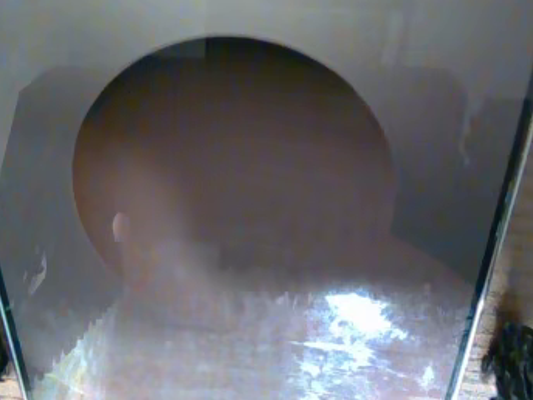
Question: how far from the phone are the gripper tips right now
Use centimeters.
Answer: 5.5

